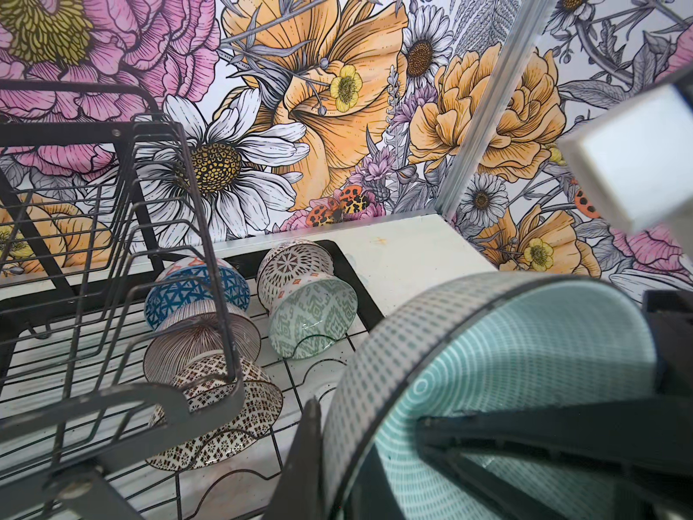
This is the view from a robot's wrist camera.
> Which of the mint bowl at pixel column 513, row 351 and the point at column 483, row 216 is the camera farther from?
The point at column 483, row 216
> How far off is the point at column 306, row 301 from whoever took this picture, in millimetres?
Around 402 millimetres
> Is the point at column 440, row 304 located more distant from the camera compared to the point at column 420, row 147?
No
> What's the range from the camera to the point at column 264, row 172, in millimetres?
Around 496 millimetres
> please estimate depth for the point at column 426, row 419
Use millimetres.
Around 119 millimetres
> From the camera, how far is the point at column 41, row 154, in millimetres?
Around 342 millimetres
